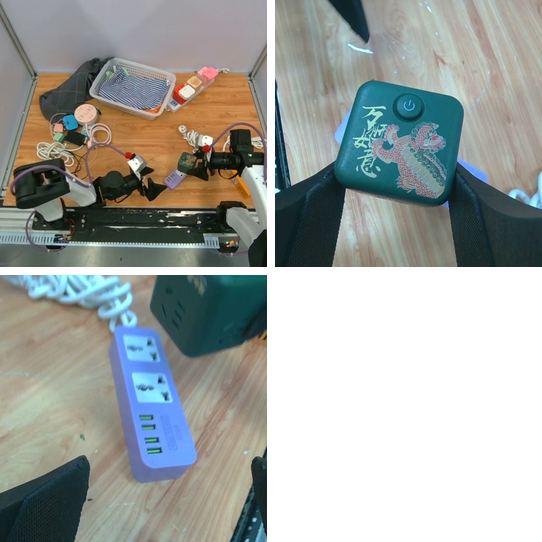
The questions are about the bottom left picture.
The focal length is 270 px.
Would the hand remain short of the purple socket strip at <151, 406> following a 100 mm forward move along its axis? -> No.
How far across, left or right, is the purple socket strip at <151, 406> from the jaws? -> Left: 1.8 cm.
